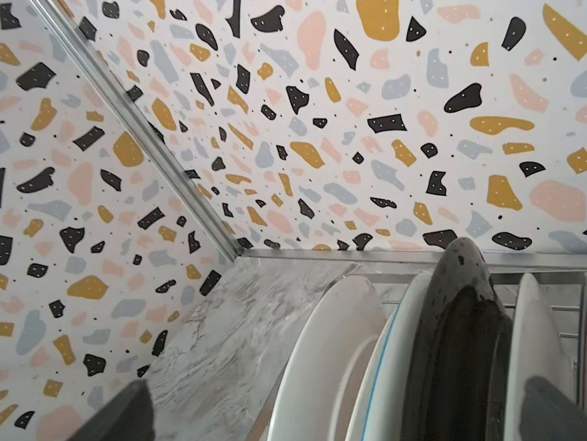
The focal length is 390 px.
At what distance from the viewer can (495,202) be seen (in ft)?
1.564

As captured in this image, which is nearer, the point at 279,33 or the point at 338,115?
the point at 279,33

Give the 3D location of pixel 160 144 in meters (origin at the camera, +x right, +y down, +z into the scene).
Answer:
(-0.274, -0.154, 0.840)

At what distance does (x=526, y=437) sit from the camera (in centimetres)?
9.1

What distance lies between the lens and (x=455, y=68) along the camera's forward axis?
39.7 cm

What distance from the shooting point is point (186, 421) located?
599 millimetres

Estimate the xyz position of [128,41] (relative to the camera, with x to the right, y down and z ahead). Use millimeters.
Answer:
(-282, -294, 684)

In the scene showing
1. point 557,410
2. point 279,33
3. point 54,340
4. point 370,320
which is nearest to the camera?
point 557,410

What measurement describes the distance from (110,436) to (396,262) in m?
0.559

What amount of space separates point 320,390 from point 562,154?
34.4 cm

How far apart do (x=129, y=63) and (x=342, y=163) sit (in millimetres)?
438

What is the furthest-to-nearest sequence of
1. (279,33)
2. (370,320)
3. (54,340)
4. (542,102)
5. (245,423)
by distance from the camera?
(54,340)
(245,423)
(279,33)
(542,102)
(370,320)

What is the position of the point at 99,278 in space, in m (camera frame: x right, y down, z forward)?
(-0.358, 0.097, 0.794)

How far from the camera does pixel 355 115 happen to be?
516mm

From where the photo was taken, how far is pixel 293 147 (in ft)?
2.060

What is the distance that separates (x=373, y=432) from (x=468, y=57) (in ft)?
1.139

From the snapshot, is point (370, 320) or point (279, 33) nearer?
point (370, 320)

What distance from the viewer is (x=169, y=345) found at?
2.601ft

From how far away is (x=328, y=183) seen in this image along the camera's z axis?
0.637 metres

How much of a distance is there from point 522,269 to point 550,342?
1.056 feet

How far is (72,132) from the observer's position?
2.504 ft

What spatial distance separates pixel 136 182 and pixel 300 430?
68.4cm

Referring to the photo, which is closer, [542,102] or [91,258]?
[542,102]
